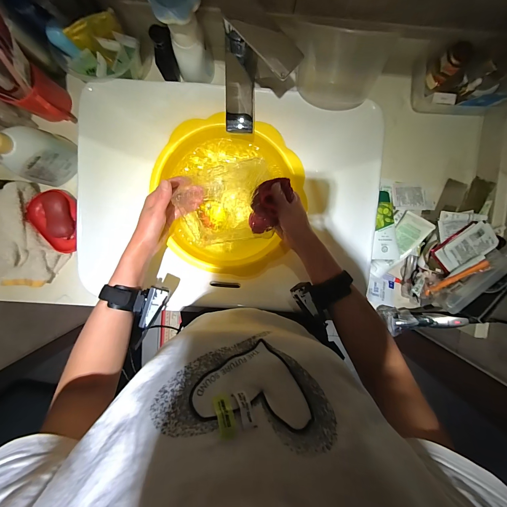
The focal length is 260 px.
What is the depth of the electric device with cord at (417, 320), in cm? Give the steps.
Edges: (375, 309), (471, 323)
Actual span: about 19.7 cm
Apparent span = sqrt((471 - 375)^2 + (323 - 309)^2) = 97 px
Distance = focal length * actual span / apparent span = 260 * 19.7 / 97 = 52.8 cm
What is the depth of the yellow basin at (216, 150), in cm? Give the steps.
Edges: (222, 113), (222, 273)
Actual span: about 32.1 cm
Apparent span = 273 - 113 = 160 px
Distance = focal length * actual span / apparent span = 260 * 32.1 / 160 = 52.2 cm
